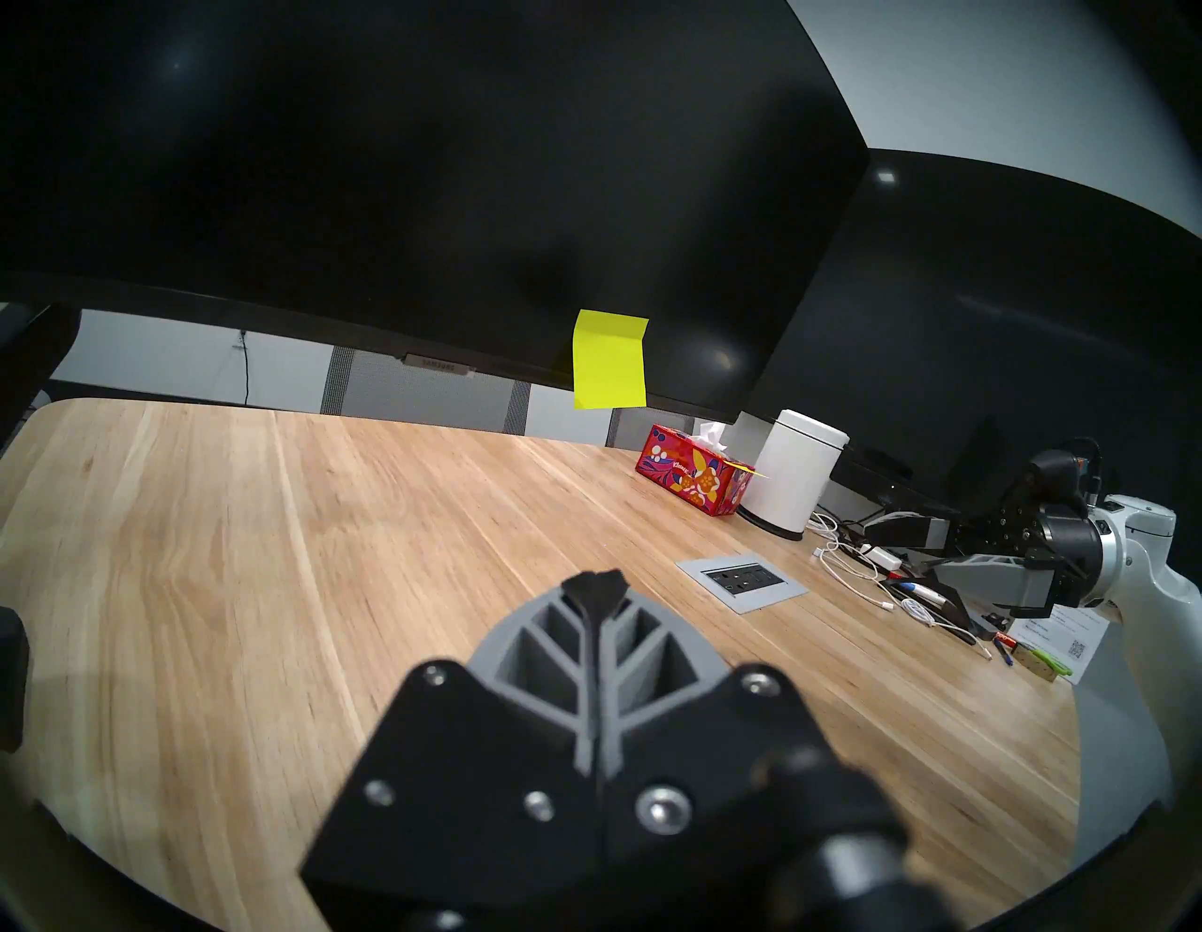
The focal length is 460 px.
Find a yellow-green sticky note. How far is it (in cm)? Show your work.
Pixel: (607, 341)
Endpoints: (608, 407), (611, 313)
Apparent span = sqrt((611 - 608)^2 + (407 - 313)^2) = 94 px
Physical span: about 7.5 cm
Distance = focal length * physical span / apparent span = 460 * 7.5 / 94 = 36.7 cm
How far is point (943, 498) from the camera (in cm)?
110.4
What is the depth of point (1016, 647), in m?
0.827
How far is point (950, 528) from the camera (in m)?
0.340
